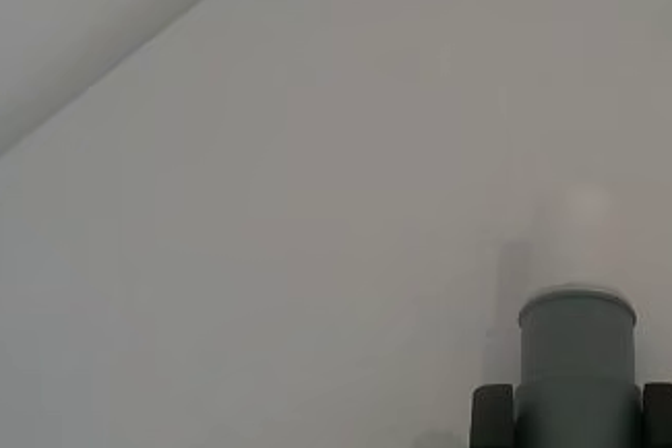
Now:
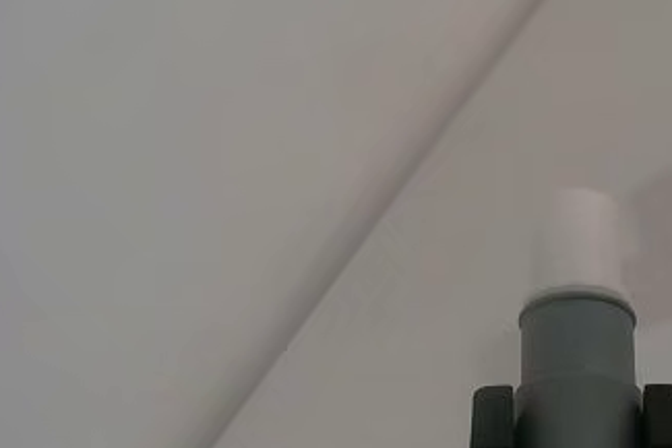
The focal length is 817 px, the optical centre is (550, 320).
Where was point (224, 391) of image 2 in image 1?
out of view
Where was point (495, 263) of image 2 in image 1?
out of view
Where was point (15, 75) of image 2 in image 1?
out of view
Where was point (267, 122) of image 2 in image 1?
out of view
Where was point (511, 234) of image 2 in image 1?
out of view
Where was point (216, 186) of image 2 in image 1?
out of view
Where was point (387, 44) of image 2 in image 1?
out of view
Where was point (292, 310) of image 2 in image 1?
out of view
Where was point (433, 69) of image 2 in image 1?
out of view
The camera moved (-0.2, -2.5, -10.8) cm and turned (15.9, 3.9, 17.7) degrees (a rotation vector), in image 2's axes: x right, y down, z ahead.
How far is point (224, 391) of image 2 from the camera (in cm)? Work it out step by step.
Same point in image 1: out of view, so can't triangulate
Depth ≈ 35.8 cm
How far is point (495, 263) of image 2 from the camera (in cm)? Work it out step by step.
Same point in image 1: out of view, so can't triangulate
Depth ≈ 37.5 cm
